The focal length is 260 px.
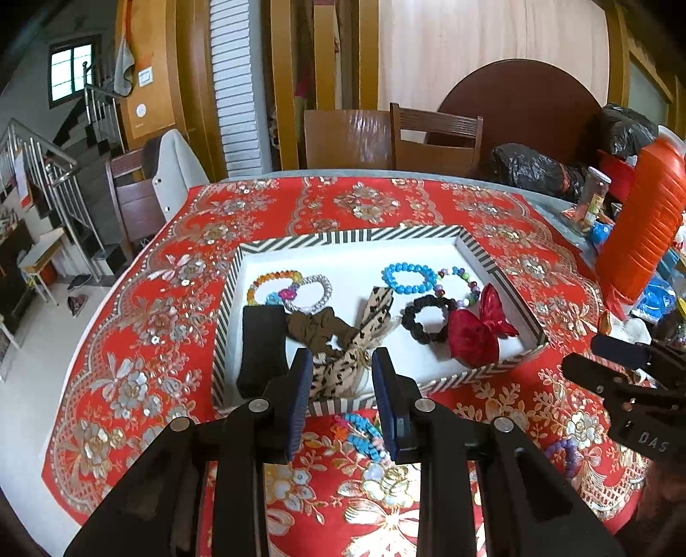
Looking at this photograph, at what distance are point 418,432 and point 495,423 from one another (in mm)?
25

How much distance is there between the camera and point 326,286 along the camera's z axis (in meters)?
0.319

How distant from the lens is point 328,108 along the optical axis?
900mm

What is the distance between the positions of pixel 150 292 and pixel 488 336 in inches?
17.70

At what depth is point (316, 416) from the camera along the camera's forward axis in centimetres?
20.9

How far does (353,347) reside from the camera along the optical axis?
0.778 ft

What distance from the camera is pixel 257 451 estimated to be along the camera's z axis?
0.060m

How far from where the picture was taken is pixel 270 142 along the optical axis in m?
1.127

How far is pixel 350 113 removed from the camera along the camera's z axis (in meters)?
0.869

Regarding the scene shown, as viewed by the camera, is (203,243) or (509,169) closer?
(203,243)

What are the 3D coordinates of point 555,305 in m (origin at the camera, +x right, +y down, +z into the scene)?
(0.312, 0.026, 0.295)

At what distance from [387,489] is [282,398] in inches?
6.03

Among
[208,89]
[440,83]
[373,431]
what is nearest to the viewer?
[373,431]

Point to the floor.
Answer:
[38, 338]

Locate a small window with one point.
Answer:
(71,69)

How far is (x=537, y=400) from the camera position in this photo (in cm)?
20.1

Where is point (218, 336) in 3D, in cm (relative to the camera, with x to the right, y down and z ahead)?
(-11.8, 4.6, 22.7)

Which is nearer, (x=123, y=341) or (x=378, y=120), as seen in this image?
(x=123, y=341)

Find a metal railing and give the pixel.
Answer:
(38, 158)

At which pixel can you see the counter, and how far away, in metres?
[553,205], 0.579 metres

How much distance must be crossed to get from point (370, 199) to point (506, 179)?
1.958 ft
